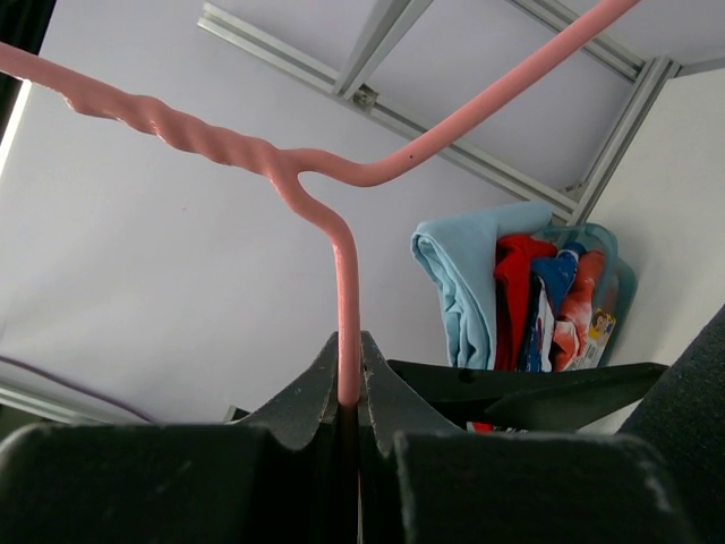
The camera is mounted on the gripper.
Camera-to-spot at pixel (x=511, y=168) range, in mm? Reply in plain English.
The distance between the camera and the spot at pixel (x=511, y=168) comes out to 756 millimetres.
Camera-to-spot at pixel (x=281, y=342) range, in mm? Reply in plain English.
The distance between the camera and the spot at pixel (x=281, y=342) comes out to 820 millimetres.
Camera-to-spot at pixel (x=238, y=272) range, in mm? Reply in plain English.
The distance between the camera and the spot at pixel (x=238, y=272) comes out to 780 millimetres.
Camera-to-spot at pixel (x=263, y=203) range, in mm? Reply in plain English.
The distance between the camera and the spot at pixel (x=263, y=203) comes out to 759 millimetres.
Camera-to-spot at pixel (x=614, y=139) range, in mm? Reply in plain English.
The distance between the camera and the spot at pixel (x=614, y=139) comes out to 767 millimetres.
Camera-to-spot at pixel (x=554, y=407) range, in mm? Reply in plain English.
The distance between the camera and the spot at pixel (x=554, y=407) comes out to 196 millimetres.
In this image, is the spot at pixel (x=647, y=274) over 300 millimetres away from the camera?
Yep
